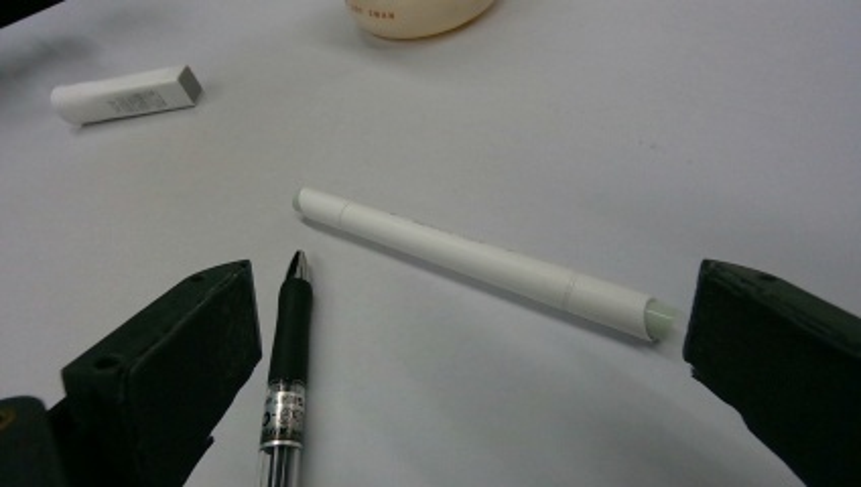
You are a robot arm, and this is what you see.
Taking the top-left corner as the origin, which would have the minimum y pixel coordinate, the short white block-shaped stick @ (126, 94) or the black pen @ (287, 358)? The short white block-shaped stick
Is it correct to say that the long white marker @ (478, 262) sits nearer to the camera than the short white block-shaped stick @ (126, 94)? Yes
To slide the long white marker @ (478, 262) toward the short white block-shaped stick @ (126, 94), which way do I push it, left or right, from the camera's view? Left
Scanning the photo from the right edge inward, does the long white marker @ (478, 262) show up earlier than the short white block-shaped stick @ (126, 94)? Yes
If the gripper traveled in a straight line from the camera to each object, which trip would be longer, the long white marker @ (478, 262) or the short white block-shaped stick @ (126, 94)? The short white block-shaped stick
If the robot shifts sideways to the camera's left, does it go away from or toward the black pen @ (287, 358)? Toward
